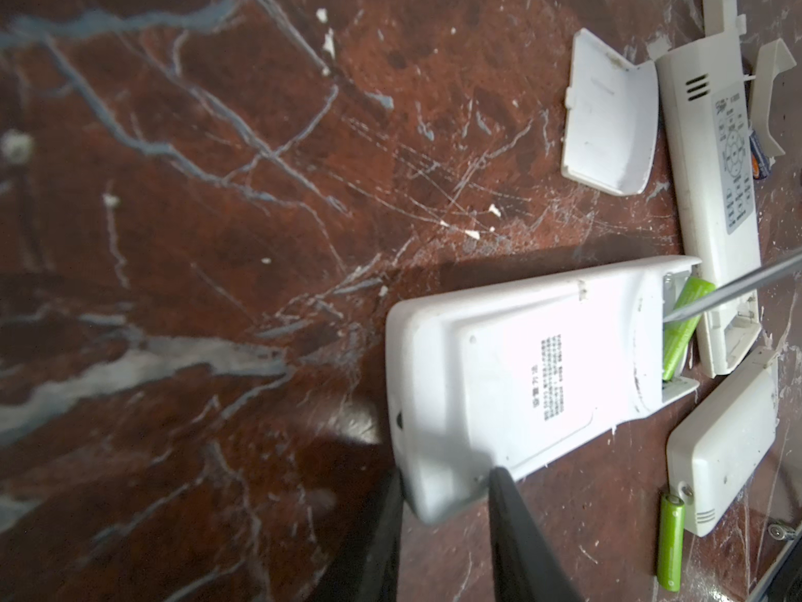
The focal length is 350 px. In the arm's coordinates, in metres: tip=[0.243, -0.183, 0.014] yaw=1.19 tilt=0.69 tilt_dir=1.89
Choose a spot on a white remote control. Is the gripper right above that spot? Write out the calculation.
White remote control: at (513, 368)
Spot straight below the gripper: (441, 491)
Error right in the image ~ 0.018 m
Error up in the image ~ 0.031 m
Image right, in the arm's axes = (cos(yaw), sin(yaw)) = (cos(1.19), sin(1.19)) = (0.372, 0.928)
Image up, in the arm's axes = (-sin(yaw), cos(yaw)) = (-0.928, 0.372)
Move = error right * image right + error up * image up = 0.018 * (0.372, 0.928) + 0.031 * (-0.928, 0.372) = (-0.022, 0.028) m
New position = tip + move = (0.243, -0.183) + (-0.022, 0.028) = (0.221, -0.155) m
Distance to move = sqrt((-0.022)**2 + 0.028**2) = 0.036 m
Lined up (within 0.02 m)? 0.036 >= 0.02, so no
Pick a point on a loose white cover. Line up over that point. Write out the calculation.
Loose white cover: at (610, 116)
Spot straight below the gripper: (441, 491)
Error right in the image ~ 0.082 m
Error up in the image ~ 0.113 m
Image right, in the arm's axes = (cos(yaw), sin(yaw)) = (cos(1.19), sin(1.19)) = (0.372, 0.928)
Image up, in the arm's axes = (-sin(yaw), cos(yaw)) = (-0.928, 0.372)
Move = error right * image right + error up * image up = 0.082 * (0.372, 0.928) + 0.113 * (-0.928, 0.372) = (-0.074, 0.118) m
New position = tip + move = (0.243, -0.183) + (-0.074, 0.118) = (0.169, -0.065) m
Distance to move = sqrt((-0.074)**2 + 0.118**2) = 0.139 m
Lined up before the move (within 0.02 m)? 0.139 >= 0.02, so no
